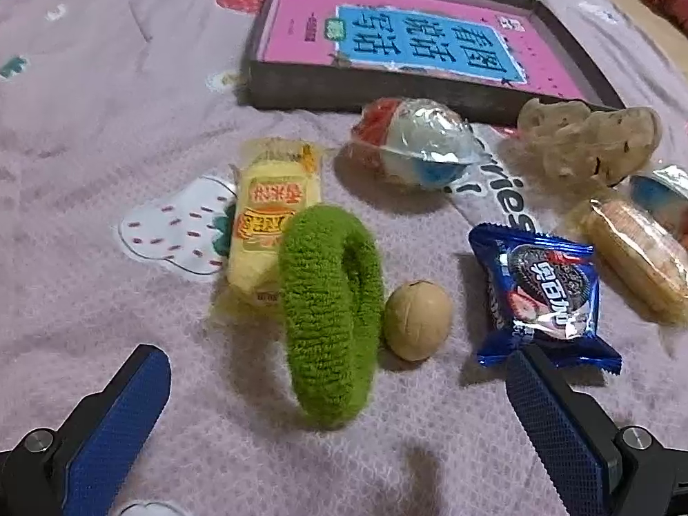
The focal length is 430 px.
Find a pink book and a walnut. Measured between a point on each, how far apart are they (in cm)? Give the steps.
Pink book: at (418, 39), depth ≈ 35.9 cm
Walnut: at (416, 320), depth ≈ 16.6 cm
Gap in the image plane ≈ 21.3 cm
Depth gap = 35.9 − 16.6 = 19.3 cm
Straight-line distance = √(gap in the image plane² + depth gap²) = √(21.3² + 19.3²) = 28.7 cm
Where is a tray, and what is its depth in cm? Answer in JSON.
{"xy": [406, 87], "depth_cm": 27.9}
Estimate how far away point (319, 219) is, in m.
0.145
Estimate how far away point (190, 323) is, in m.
0.168
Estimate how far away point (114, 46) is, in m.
0.309
